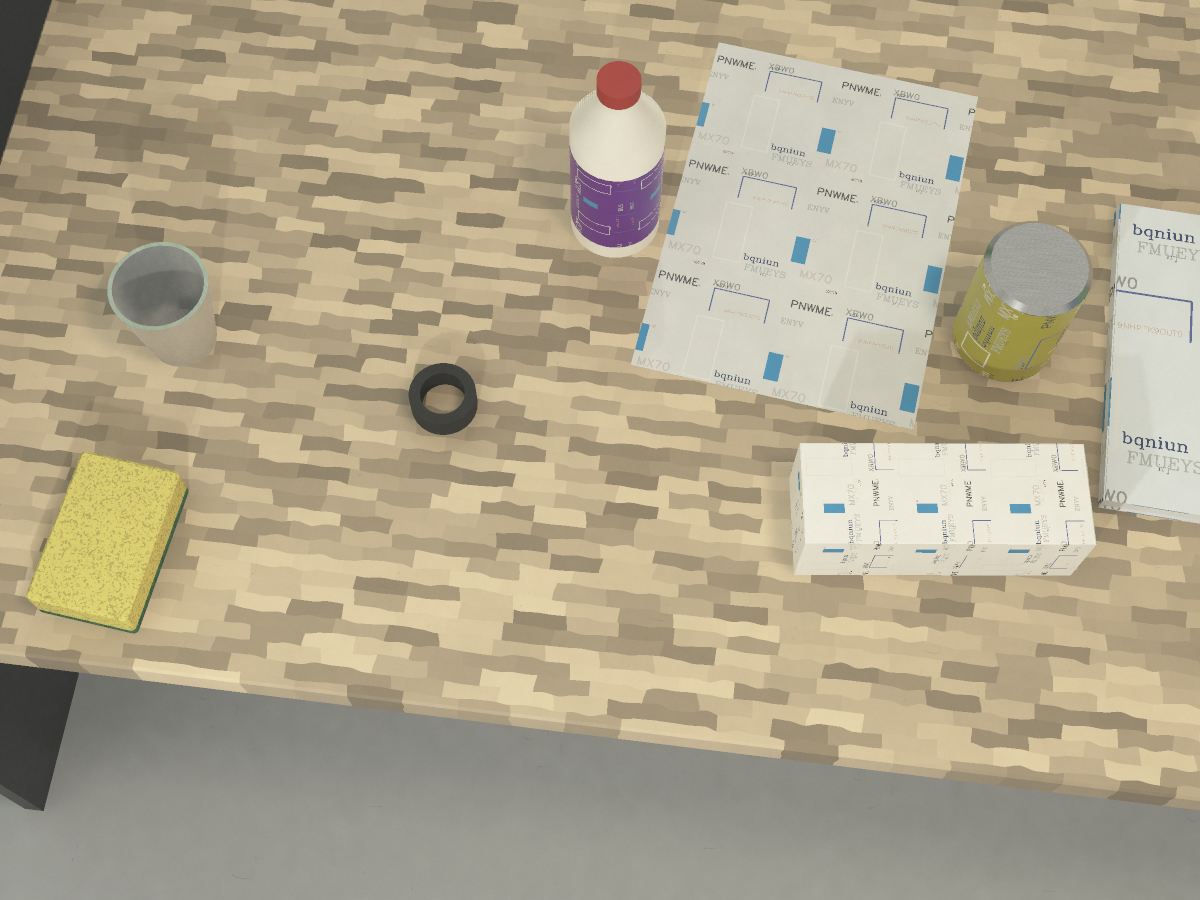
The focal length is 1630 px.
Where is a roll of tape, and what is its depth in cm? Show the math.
Position in the image: (433, 380)
Edge pixels: (434, 364), (452, 433)
Size in the image = √((452 - 434)² + (433 - 364)²) = 71 px
Physical size ≈ 5.3 cm
Distance = focal length · physical size / size in the image = 1630 · 5.3 / 71 = 121.7 cm
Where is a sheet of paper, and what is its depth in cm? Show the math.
Position in the image: (810, 235)
Edge pixels: (675, 201), (945, 263)
Size in the image = √((945 - 675)² + (263 - 201)²) = 277 px
Physical size ≈ 21.0 cm
Distance = focal length · physical size / size in the image = 1630 · 21.0 / 277 = 123.6 cm
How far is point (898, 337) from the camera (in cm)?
120.2
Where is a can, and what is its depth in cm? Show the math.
Position in the image: (1022, 300)
Edge pixels: (980, 373), (1060, 228)
Size in the image = √((1060 - 980)² + (373 - 228)²) = 166 px
Physical size ≈ 12.2 cm
Distance = focal length · physical size / size in the image = 1630 · 12.2 / 166 = 119.8 cm
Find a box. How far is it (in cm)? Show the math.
Position in the image: (940, 509)
Edge pixels: (791, 509), (1091, 509)
Size in the image = 1091 - 791 = 300 px
Physical size ≈ 19.8 cm
Distance = focal length · physical size / size in the image = 1630 · 19.8 / 300 = 107.6 cm
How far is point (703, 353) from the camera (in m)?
1.196
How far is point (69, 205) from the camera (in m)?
1.242
